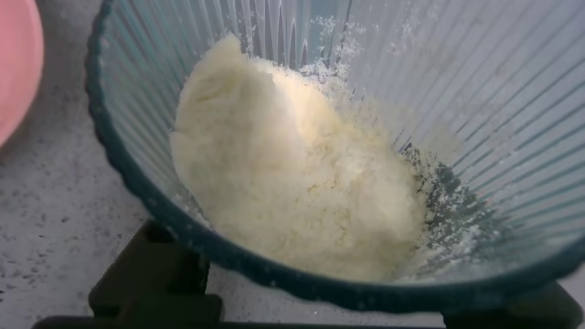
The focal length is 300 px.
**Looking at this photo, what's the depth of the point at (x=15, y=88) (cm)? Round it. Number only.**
11

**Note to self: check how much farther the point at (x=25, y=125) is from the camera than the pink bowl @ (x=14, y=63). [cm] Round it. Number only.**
5

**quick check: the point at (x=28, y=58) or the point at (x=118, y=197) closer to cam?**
point at (x=28, y=58)

